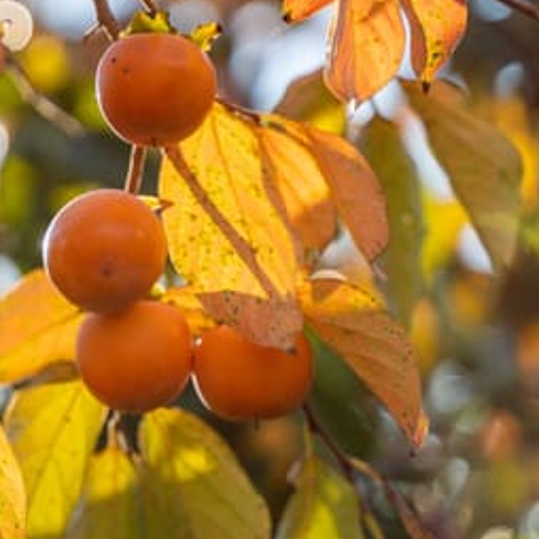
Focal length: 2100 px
1. In this photo, does the backlit leaf near <232, 230> lie less than 50 cm from the point the shot was taken from?
1. Yes
2. No
2. No
2. Determine the distance from the spot at <5, 342> to the backlit leaf near <232, 230>.
1. 13.8 cm
2. 7.9 cm
1. 13.8 cm
3. Kindly provide the distance between the spot at <387, 385> and the spot at <221, 158>.
1. 41.9 cm
2. 22.3 cm
3. 11.9 cm
3. 11.9 cm
4. Does the gap between the lens and the spot at <158, 109> exceed 130 cm?
1. No
2. Yes
1. No
5. I want to know how far the spot at <387, 385> is from the camera.
1. 88.3 cm
2. 191.0 cm
1. 88.3 cm
